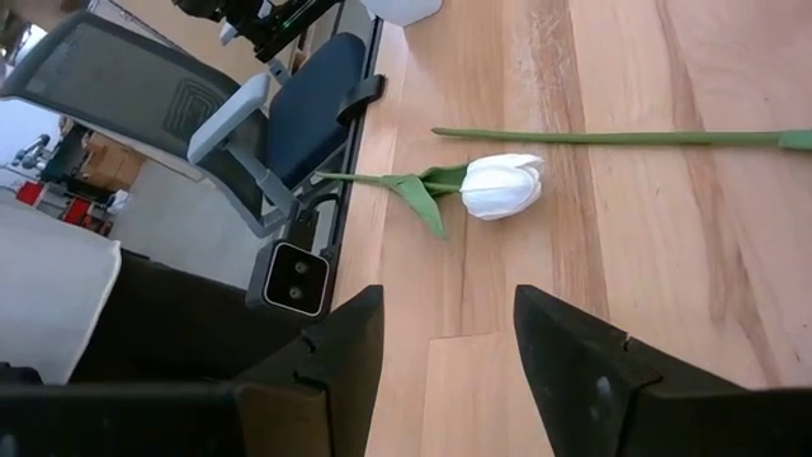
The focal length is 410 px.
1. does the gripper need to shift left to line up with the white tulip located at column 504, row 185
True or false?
false
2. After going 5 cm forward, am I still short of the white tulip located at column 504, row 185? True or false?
true
